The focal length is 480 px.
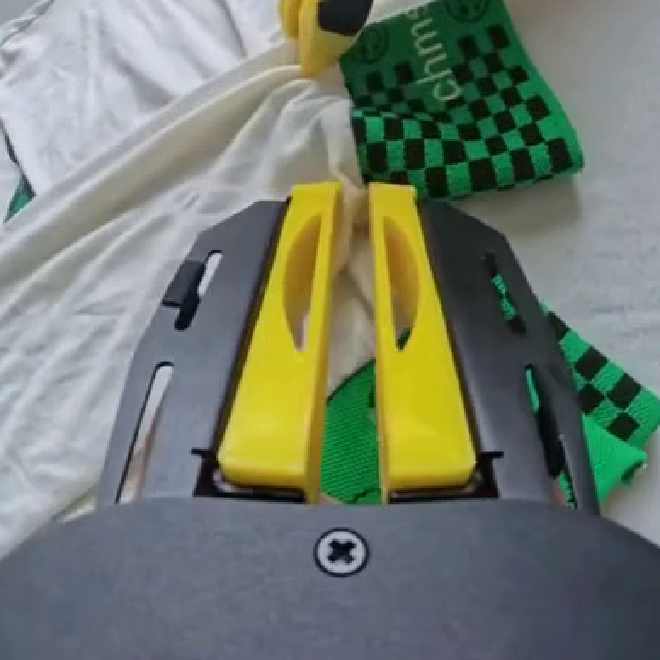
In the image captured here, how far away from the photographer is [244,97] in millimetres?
232

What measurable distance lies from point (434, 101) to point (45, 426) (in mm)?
308

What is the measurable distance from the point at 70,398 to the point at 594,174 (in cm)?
32.0

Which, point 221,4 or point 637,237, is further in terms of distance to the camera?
point 221,4

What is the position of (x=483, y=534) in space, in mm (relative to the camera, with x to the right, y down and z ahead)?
(18, 26, 57)

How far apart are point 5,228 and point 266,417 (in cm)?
37.4

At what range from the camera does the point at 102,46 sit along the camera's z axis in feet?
1.115

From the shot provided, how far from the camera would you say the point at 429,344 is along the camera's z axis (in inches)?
3.30

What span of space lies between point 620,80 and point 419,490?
21.7 cm

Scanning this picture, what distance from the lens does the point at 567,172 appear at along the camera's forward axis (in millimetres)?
174

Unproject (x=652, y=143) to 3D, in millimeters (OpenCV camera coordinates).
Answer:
(146, -74, 172)

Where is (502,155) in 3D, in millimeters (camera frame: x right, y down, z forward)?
(72, -69, 180)

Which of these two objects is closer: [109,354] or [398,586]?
[398,586]

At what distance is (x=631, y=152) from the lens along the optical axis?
177mm

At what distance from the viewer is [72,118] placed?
0.341 m

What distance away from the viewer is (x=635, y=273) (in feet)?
0.564

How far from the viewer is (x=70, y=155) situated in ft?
1.086

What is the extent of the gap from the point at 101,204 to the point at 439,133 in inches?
8.41

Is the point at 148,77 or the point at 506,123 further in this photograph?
the point at 148,77

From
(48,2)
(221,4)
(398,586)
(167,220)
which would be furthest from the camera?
(48,2)

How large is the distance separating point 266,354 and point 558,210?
16.2cm

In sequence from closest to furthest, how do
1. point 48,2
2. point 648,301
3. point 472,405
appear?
1. point 472,405
2. point 648,301
3. point 48,2

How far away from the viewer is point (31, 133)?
0.359m
